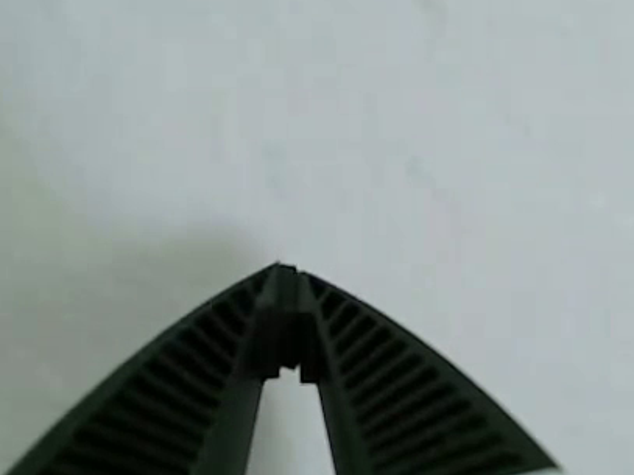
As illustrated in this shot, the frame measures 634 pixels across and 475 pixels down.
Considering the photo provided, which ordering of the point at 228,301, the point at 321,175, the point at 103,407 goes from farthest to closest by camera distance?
the point at 321,175, the point at 228,301, the point at 103,407

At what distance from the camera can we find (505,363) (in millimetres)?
138

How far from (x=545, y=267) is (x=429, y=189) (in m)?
0.03

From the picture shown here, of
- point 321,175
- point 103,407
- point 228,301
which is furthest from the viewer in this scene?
point 321,175

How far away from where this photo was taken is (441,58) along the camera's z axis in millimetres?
142

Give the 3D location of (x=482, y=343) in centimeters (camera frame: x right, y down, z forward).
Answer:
(3.2, 2.1, 13.8)

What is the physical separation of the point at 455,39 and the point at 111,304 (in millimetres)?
89

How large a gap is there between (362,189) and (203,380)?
0.06 m

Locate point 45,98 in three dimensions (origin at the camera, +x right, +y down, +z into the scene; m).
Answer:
(-0.057, -0.029, 0.148)

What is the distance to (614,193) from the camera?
0.453 ft

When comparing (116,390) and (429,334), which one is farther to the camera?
(429,334)

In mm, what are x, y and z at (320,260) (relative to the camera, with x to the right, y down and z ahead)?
(1, 5, 141)

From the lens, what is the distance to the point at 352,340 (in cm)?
11.1

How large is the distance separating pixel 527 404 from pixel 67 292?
0.307 ft

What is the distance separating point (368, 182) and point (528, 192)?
0.03m

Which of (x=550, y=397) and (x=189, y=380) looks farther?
(x=550, y=397)

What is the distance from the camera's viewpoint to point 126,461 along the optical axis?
0.288ft

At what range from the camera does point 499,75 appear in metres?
0.14

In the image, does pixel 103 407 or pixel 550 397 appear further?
pixel 550 397

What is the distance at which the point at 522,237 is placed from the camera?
13.9 centimetres

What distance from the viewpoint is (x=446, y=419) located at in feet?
0.30

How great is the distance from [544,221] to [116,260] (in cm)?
8.7

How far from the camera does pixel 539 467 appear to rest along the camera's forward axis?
0.278 ft
